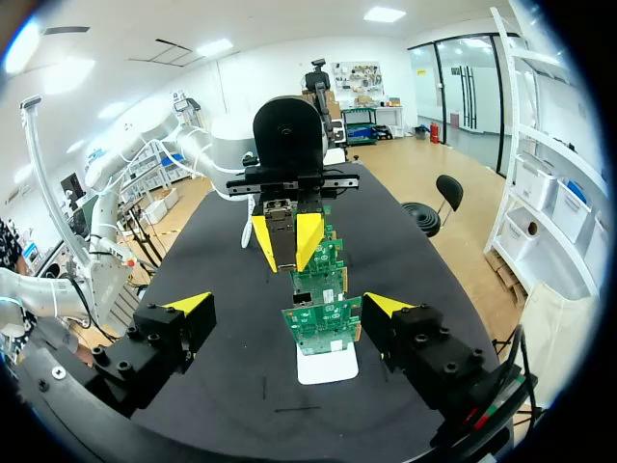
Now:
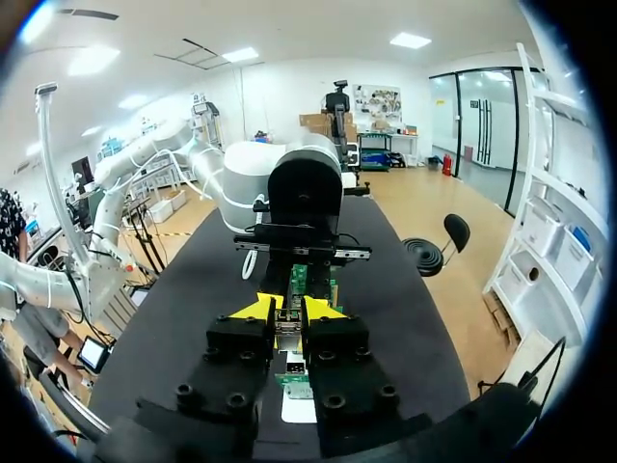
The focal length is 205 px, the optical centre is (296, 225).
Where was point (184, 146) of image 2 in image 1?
[171, 133]
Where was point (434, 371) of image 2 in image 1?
[449, 314]
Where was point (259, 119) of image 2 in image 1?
[241, 108]
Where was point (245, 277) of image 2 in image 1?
[244, 246]
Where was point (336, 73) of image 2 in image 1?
[314, 54]
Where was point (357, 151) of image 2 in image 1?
[342, 128]
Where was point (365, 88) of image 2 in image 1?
[344, 65]
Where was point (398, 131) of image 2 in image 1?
[382, 104]
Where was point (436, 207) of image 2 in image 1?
[427, 174]
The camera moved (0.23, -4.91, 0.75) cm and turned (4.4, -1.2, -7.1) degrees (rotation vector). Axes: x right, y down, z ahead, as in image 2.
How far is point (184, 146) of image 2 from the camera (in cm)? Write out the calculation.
Match in image 1: (171, 133)
Lens distortion: too large to triangulate
Depth by eye ≈ 45.5 cm
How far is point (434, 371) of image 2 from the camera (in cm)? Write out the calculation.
Match in image 1: (449, 314)
Lens distortion: too large to triangulate
Depth by eye ≈ 20.0 cm
